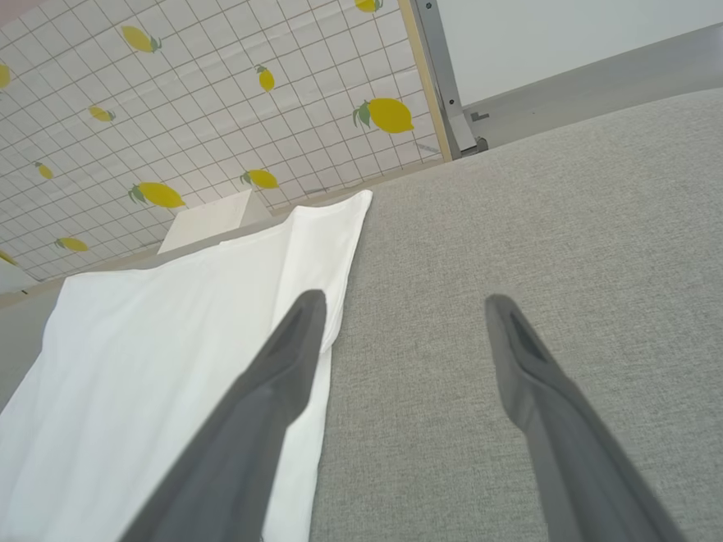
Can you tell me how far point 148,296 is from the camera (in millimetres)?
411

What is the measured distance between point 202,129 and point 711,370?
0.898 meters

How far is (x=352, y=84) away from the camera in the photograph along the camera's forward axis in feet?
2.504

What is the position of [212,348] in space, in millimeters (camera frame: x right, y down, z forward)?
(-115, 60, 325)

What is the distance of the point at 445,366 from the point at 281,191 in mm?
793

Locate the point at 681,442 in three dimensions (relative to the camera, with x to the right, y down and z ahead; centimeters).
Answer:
(14.8, 8.0, 17.4)

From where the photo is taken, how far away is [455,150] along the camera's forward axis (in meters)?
0.892

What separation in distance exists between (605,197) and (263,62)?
0.668 m

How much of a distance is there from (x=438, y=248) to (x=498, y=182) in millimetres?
91

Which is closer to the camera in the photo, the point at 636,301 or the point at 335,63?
the point at 636,301

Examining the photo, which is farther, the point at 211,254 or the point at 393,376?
the point at 211,254

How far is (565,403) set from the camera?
0.237 feet

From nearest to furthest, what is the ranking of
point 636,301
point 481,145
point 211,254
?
point 636,301, point 211,254, point 481,145

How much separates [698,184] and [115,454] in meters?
0.451

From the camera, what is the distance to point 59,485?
293mm

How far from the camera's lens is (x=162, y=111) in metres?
0.822

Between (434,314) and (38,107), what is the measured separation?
37.52 inches

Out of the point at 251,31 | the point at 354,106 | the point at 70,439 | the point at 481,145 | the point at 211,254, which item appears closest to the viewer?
the point at 70,439

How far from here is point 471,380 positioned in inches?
9.00

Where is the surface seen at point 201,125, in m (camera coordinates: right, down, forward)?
(-0.324, -0.298, 0.842)

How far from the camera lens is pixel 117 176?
94.3 centimetres

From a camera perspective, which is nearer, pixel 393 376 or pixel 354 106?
pixel 393 376

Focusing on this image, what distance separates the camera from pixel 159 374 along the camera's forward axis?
329 mm
